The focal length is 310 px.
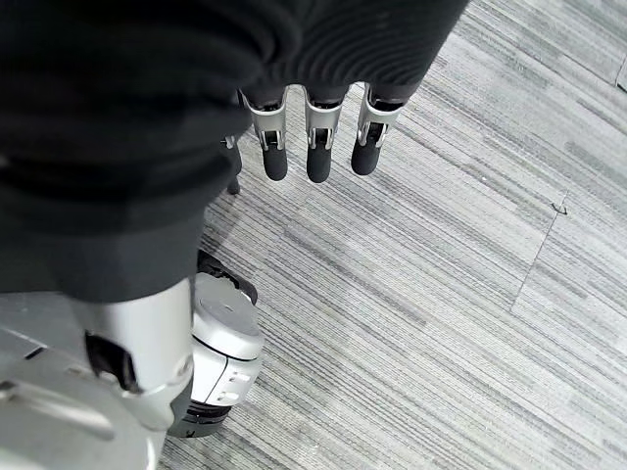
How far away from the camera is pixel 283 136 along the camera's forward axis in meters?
0.176

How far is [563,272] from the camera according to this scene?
2.040 ft

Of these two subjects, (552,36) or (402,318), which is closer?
(402,318)

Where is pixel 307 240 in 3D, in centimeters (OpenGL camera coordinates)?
(1.7, 1.9, -60.7)

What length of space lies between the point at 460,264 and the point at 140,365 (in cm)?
63.7

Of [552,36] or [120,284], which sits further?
[552,36]

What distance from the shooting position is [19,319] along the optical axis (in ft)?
0.533

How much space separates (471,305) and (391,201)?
0.840 ft

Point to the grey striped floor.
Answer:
(471,293)

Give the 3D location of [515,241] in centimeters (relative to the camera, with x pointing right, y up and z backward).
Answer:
(44.0, 1.7, -62.6)

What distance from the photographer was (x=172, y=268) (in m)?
0.073

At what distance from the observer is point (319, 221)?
614mm

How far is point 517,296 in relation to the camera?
0.608m

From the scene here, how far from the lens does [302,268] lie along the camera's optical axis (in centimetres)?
59.7

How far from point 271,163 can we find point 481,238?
57.7 cm

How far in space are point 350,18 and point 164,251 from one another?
0.065 meters

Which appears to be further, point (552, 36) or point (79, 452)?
point (552, 36)

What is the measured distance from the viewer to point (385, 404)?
1.843 feet
